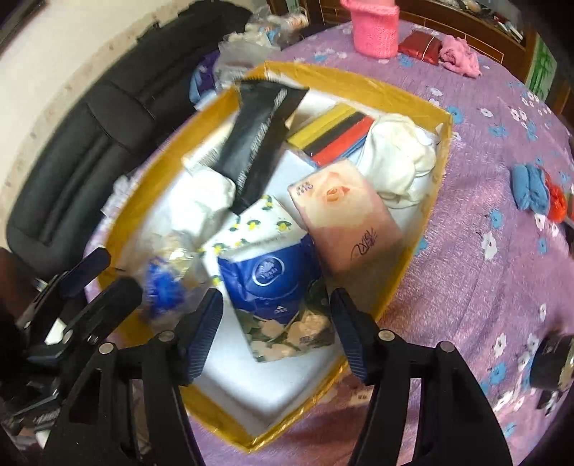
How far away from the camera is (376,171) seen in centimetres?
14.0

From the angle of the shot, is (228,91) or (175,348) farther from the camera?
(228,91)

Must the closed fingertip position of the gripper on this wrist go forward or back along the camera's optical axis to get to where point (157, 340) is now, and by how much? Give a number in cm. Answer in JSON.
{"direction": "back", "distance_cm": 5.9}

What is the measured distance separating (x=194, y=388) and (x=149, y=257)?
0.131 meters

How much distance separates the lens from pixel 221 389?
138mm

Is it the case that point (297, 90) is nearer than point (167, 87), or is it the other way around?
point (297, 90)

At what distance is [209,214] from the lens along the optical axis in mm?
157

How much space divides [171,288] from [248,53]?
89.6 centimetres

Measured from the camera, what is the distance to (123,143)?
2.429ft

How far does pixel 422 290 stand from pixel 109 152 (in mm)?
1084

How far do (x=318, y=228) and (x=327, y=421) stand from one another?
13.7 cm

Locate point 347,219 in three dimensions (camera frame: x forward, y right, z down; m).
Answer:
(0.133, 0.045, -0.010)

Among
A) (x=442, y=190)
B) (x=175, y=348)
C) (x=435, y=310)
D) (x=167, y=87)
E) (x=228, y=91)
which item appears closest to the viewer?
(x=175, y=348)

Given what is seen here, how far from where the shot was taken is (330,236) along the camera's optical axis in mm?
134

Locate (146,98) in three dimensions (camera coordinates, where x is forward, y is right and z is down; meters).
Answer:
(0.729, -0.577, -0.617)

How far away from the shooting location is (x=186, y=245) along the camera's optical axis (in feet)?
0.495

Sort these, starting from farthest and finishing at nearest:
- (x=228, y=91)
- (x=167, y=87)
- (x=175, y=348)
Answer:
(x=167, y=87) > (x=228, y=91) > (x=175, y=348)

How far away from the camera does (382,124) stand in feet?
0.479

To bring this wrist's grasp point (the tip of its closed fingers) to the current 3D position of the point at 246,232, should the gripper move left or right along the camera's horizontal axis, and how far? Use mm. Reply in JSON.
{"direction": "left", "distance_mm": 21}

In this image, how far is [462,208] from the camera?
13.8 centimetres

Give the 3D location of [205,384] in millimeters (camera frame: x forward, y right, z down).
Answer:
(142, -56, 120)

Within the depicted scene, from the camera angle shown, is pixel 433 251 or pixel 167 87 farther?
pixel 167 87

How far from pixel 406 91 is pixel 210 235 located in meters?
0.282

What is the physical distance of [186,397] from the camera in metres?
0.125

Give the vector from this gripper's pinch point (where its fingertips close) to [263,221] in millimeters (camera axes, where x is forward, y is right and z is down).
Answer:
(18, -9, -46)

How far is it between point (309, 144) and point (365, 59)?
231 mm

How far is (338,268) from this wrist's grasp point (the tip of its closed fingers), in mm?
40
